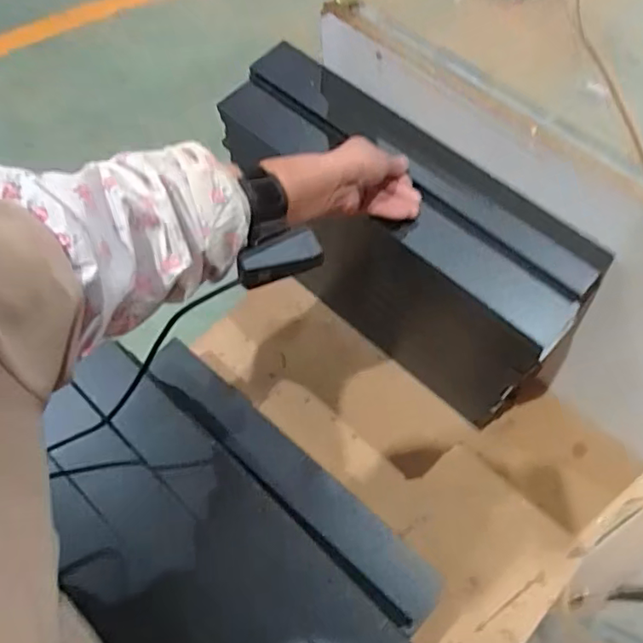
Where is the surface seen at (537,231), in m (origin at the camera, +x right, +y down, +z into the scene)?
(0.221, -0.092, 0.572)

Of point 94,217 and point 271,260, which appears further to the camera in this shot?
point 271,260

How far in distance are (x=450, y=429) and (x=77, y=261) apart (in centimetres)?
58.0

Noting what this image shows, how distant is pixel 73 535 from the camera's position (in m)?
0.525

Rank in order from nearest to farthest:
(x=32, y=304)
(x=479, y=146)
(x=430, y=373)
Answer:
(x=32, y=304), (x=479, y=146), (x=430, y=373)

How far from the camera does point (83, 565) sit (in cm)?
51.2

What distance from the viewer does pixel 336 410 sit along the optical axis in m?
0.811

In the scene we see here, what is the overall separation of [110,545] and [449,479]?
44.0 cm

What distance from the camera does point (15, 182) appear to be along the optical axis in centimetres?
34.7

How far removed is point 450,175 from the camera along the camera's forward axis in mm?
611

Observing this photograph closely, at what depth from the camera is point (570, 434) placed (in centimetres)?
77.2

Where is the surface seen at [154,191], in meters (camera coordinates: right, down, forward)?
(-0.118, -0.092, 0.405)

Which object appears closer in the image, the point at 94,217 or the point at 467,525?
the point at 94,217

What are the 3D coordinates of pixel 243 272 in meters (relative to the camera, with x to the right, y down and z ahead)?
(-0.062, -0.039, 0.458)

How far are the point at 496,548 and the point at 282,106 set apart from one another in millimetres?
612

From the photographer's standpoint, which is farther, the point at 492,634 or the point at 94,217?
the point at 492,634

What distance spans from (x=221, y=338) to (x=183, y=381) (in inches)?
5.68

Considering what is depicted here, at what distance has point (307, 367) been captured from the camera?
839 mm

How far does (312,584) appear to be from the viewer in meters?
0.508

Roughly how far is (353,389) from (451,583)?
29.0 centimetres

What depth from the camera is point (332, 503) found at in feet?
2.141

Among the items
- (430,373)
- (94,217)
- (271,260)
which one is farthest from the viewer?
(430,373)

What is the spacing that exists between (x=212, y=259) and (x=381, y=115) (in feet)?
1.011
